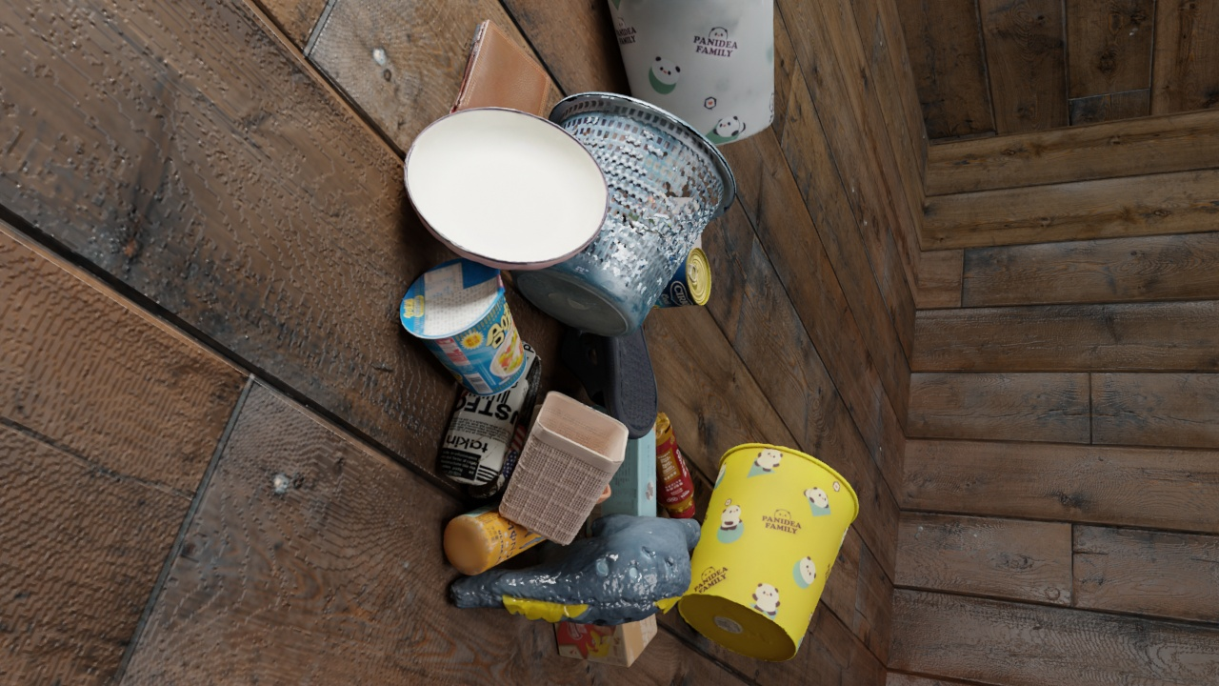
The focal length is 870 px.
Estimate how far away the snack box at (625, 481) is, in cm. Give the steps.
Opposite edges: (651, 410), (588, 534)
True size ≈ 17.3 cm
Apparent size = sqrt((651 - 588)^2 + (534 - 410)^2) = 139 px
Distance from the camera = focal length * true size / apparent size = 870 * 17.3 / 139 = 108.3 cm
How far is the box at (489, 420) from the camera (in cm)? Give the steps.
Opposite edges: (527, 342), (471, 497)
True size ≈ 16.6 cm
Apparent size = sqrt((527 - 471)^2 + (497 - 342)^2) = 165 px
Distance from the camera = focal length * true size / apparent size = 870 * 16.6 / 165 = 87.5 cm
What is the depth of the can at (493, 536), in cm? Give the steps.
Opposite edges: (460, 572), (537, 533)
True size ≈ 8.8 cm
Apparent size = sqrt((537 - 460)^2 + (572 - 533)^2) = 86 px
Distance from the camera = focal length * true size / apparent size = 870 * 8.8 / 86 = 89.0 cm
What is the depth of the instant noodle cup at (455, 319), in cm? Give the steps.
Opposite edges: (421, 275), (523, 374)
True size ≈ 13.4 cm
Apparent size = sqrt((523 - 421)^2 + (374 - 275)^2) = 142 px
Distance from the camera = focal length * true size / apparent size = 870 * 13.4 / 142 = 82.1 cm
